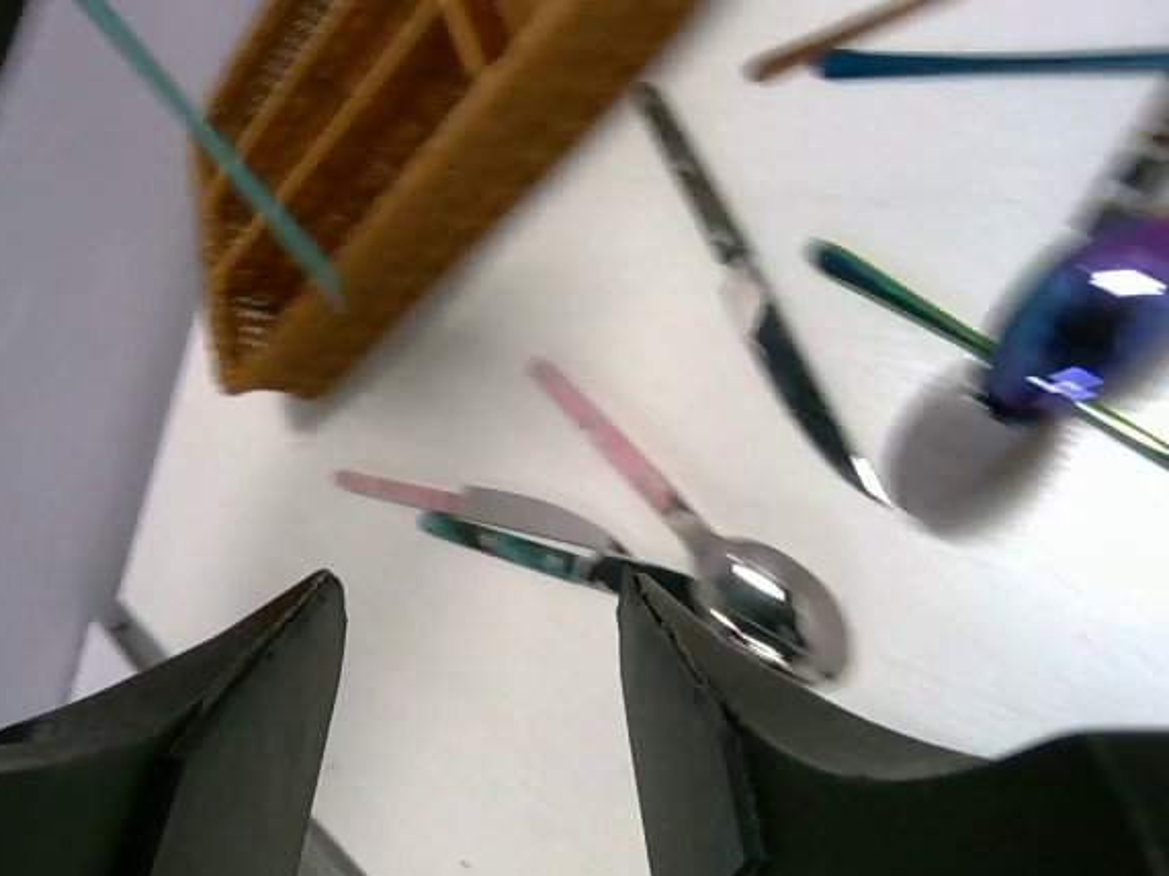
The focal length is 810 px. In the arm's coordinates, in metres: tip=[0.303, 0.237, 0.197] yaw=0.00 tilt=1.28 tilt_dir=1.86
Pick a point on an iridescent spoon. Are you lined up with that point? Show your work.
Iridescent spoon: pixel (1008, 398)
Going straight down, the gripper lands at: (862, 659)
Error right in the picture ≈ 0.059 m
Error up in the picture ≈ 0.077 m
Picture right, in the arm's axes = (cos(yaw), sin(yaw)) = (cos(0.00), sin(0.00)) = (1.000, 0.000)
Picture up, in the arm's axes = (-sin(yaw), cos(yaw)) = (0.000, 1.000)
Move = error right * picture right + error up * picture up = 0.059 * (1.000, 0.000) + 0.077 * (0.000, 1.000) = (0.059, 0.077) m
Goal = tip + move = (0.303, 0.237) + (0.059, 0.077) = (0.362, 0.314) m
Distance to move = sqrt(0.059^2 + 0.077^2) = 0.097 m
Lined up (within 0.02 m)? 0.097 >= 0.02, so no
